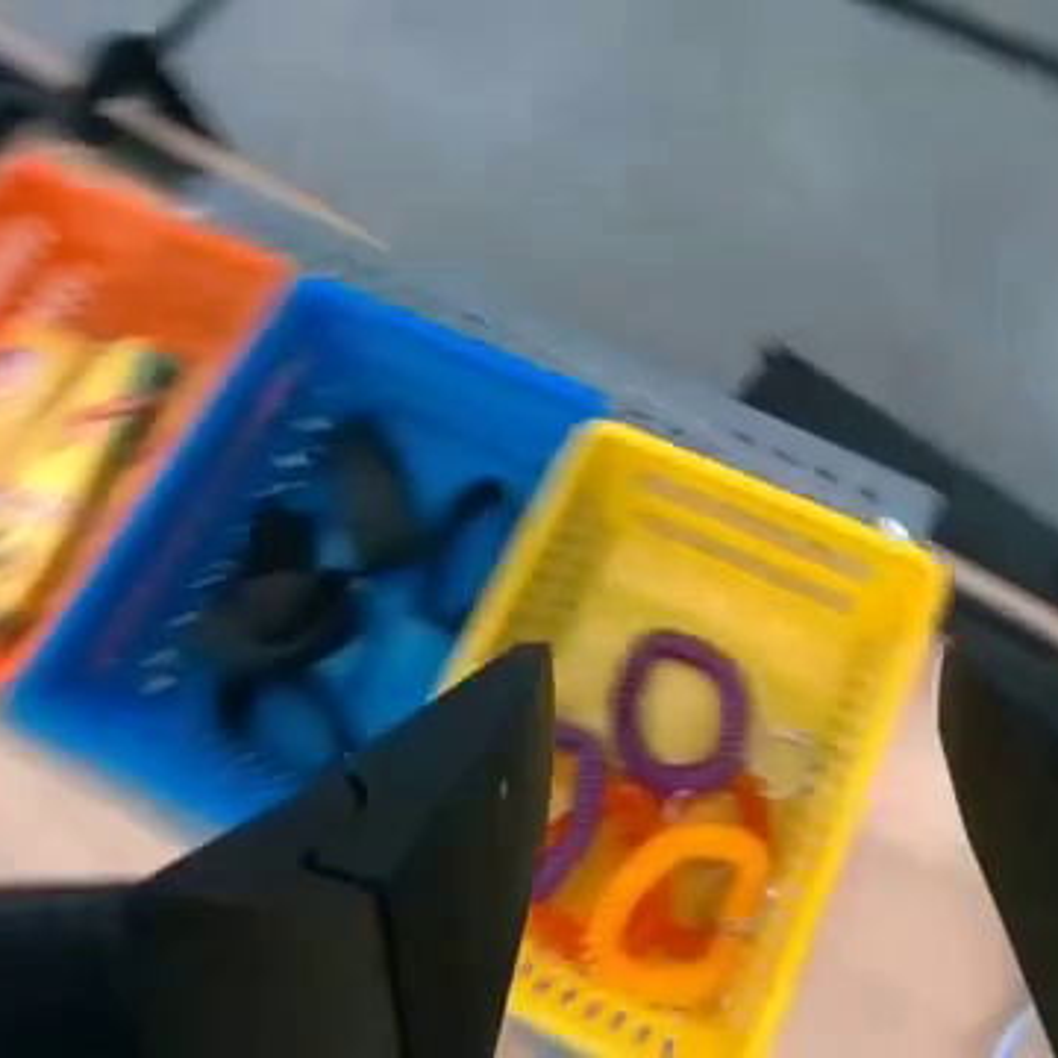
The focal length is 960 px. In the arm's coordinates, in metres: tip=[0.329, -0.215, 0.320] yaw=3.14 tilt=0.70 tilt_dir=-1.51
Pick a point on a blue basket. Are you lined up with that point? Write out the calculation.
Blue basket: pixel (336, 574)
Going straight down, the gripper lands at: (737, 798)
Error right in the picture ≈ -0.132 m
Error up in the picture ≈ 0.072 m
Picture right, in the arm's axes = (cos(yaw), sin(yaw)) = (cos(3.14), sin(3.14)) = (-1.000, 0.002)
Picture up, in the arm's axes = (-sin(yaw), cos(yaw)) = (-0.002, -1.000)
Move = error right × picture right + error up × picture up = -0.132 × (-1.000, 0.002) + 0.072 × (-0.002, -1.000) = (0.132, -0.072) m
Goal = tip + move = (0.329, -0.215) + (0.132, -0.072) = (0.461, -0.287) m
Distance to move = √(0.132² + (-0.072)²) = 0.150 m
Lined up (within 0.02 m)? 0.150 ≥ 0.02, so no
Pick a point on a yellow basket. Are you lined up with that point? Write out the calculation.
Yellow basket: pixel (718, 733)
Going straight down, the gripper lands at: (737, 798)
Error right in the picture ≈ -0.006 m
Error up in the picture ≈ 0.020 m
Picture right, in the arm's axes = (cos(yaw), sin(yaw)) = (cos(3.14), sin(3.14)) = (-1.000, 0.002)
Picture up, in the arm's axes = (-sin(yaw), cos(yaw)) = (-0.002, -1.000)
Move = error right × picture right + error up × picture up = -0.006 × (-1.000, 0.002) + 0.020 × (-0.002, -1.000) = (0.006, -0.020) m
Goal = tip + move = (0.329, -0.215) + (0.006, -0.020) = (0.335, -0.235) m
Distance to move = √(0.006² + (-0.020)²) = 0.021 m
Lined up (within 0.02 m)? 0.021 ≥ 0.02, so no
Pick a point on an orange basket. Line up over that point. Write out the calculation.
Orange basket: pixel (13, 383)
Going straight down, the gripper lands at: (737, 798)
Error right in the picture ≈ -0.244 m
Error up in the picture ≈ 0.135 m
Picture right, in the arm's axes = (cos(yaw), sin(yaw)) = (cos(3.14), sin(3.14)) = (-1.000, 0.002)
Picture up, in the arm's axes = (-sin(yaw), cos(yaw)) = (-0.002, -1.000)
Move = error right × picture right + error up × picture up = -0.244 × (-1.000, 0.002) + 0.135 × (-0.002, -1.000) = (0.244, -0.135) m
Goal = tip + move = (0.329, -0.215) + (0.244, -0.135) = (0.573, -0.350) m
Distance to move = √(0.244² + (-0.135)²) = 0.279 m
Lined up before moving (within 0.02 m)? 0.279 ≥ 0.02, so no
